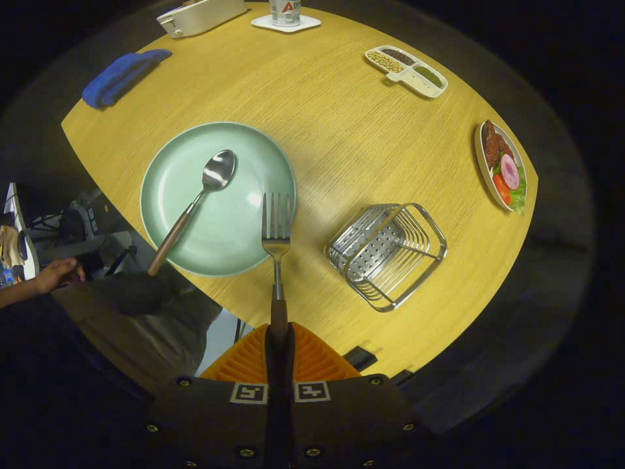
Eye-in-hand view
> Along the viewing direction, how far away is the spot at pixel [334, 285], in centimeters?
27.9 centimeters
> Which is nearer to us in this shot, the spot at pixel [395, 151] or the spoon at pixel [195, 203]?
the spoon at pixel [195, 203]
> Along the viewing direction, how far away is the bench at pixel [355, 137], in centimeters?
26.4 centimeters
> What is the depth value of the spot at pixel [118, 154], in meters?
0.222 meters
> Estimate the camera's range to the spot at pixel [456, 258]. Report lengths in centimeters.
29.6 centimeters
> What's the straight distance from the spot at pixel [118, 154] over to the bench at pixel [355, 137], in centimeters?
38.4 centimeters
